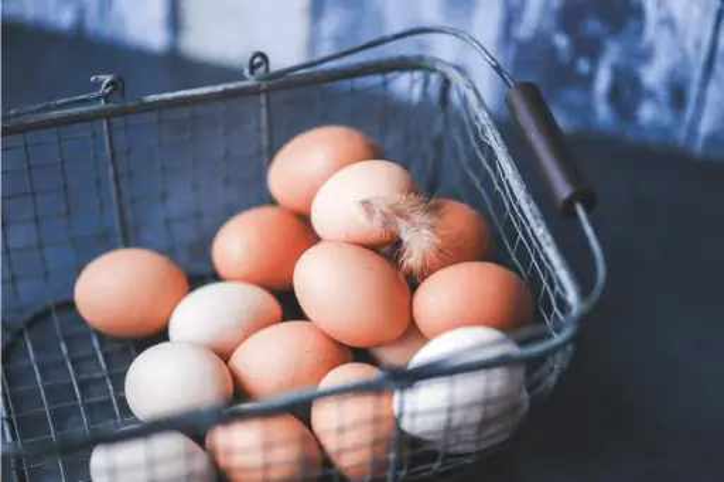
Measure the width of the white egg at pixel (463, 393) from the image. Roughly is fine. Say it as you would aloud. Two inches
The brown egg at pixel (286, 359) — how long is it? Roughly is fine. Say it as you would aloud. Two inches
How far is the white egg at pixel (463, 393) to the brown egg at pixel (286, 359)? Roughly is fine. Say it as you would aloud. Four inches
